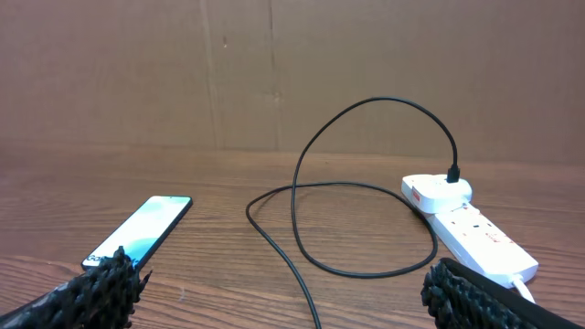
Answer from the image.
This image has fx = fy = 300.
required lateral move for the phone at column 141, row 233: Left
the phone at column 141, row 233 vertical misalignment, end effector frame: Down: 0.181 m
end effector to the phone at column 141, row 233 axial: 0.250 m
